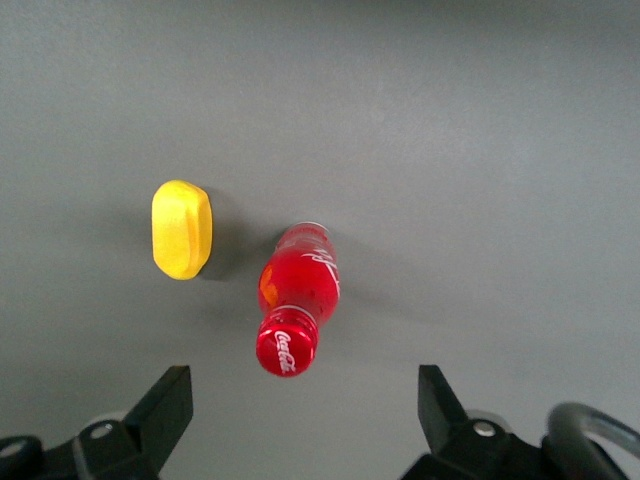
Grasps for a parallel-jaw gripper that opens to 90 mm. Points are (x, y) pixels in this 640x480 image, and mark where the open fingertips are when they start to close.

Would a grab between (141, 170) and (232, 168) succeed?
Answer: No

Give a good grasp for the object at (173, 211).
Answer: [[144, 225], [232, 229]]

